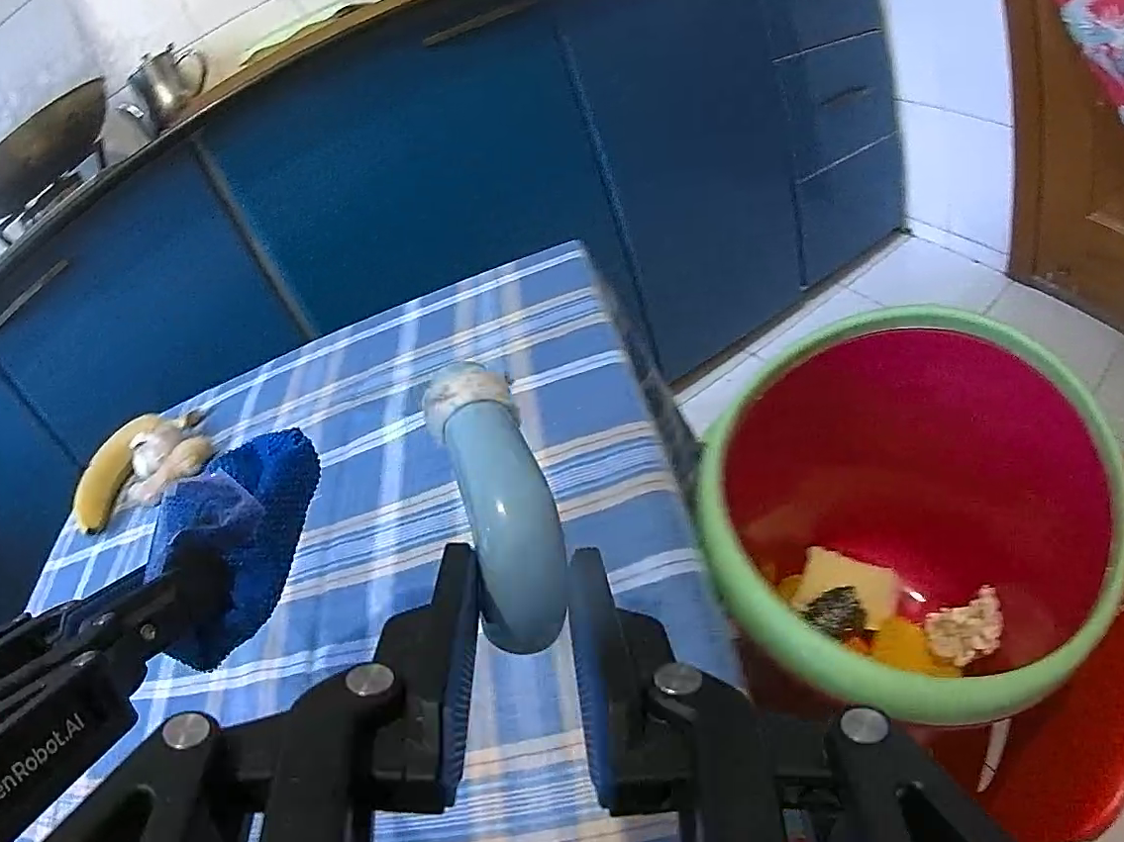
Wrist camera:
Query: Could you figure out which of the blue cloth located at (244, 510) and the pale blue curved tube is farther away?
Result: blue cloth
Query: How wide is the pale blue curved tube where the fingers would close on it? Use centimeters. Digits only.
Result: 1.7
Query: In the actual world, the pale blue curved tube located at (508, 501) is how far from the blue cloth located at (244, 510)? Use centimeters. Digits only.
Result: 10.2
